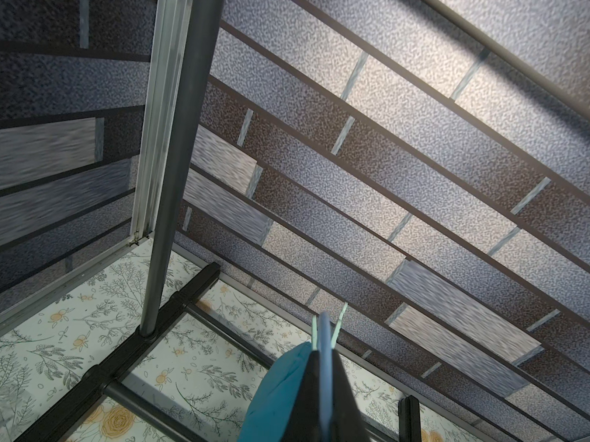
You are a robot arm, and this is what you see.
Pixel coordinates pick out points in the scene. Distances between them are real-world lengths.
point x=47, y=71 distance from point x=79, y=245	32 cm
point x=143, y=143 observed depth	54 cm
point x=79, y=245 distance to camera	54 cm
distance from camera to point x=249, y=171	53 cm
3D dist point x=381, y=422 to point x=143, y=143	75 cm
